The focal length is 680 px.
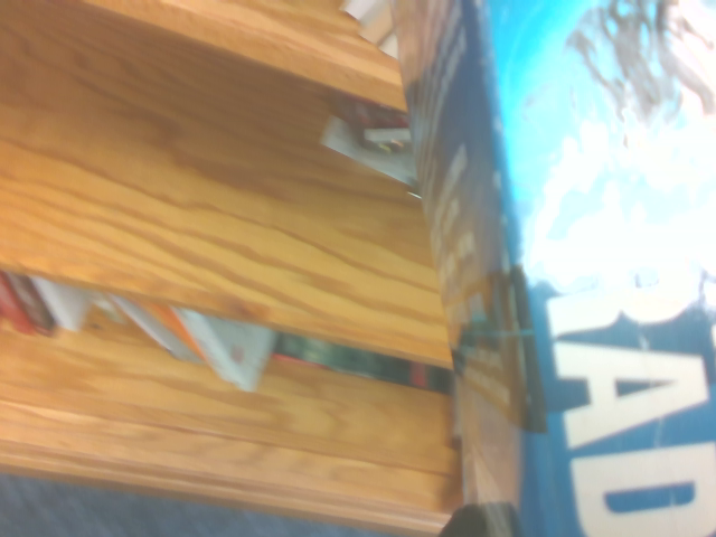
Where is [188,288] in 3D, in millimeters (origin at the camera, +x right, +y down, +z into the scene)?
(-165, 26, 657)

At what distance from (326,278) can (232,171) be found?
0.511 ft

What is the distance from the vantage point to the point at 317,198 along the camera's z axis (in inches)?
29.90

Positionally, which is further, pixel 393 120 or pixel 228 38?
pixel 393 120

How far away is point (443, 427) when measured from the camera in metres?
1.125

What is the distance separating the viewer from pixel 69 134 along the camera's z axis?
0.689m

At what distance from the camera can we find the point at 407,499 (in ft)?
3.448

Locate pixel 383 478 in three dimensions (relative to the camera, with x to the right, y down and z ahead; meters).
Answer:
(0.036, 0.335, 1.051)

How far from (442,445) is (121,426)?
0.497m

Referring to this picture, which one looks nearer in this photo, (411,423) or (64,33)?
(64,33)

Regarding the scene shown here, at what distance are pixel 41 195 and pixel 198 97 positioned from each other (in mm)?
207

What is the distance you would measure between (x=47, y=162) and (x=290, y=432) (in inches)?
21.42

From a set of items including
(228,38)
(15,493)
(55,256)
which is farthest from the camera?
(15,493)

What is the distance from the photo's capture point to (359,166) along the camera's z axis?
80.3 cm

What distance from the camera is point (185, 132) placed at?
74.0cm

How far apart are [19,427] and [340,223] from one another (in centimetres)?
52.3

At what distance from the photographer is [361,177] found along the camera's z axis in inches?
31.37

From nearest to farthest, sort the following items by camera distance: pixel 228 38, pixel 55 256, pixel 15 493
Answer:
pixel 228 38 → pixel 55 256 → pixel 15 493

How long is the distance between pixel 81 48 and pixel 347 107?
0.300 metres

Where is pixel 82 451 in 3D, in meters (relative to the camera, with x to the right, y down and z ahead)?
(-0.372, 0.255, 0.919)

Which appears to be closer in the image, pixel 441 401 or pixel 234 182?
pixel 234 182

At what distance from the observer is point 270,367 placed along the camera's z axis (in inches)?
41.85

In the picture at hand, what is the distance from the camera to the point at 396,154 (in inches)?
32.43
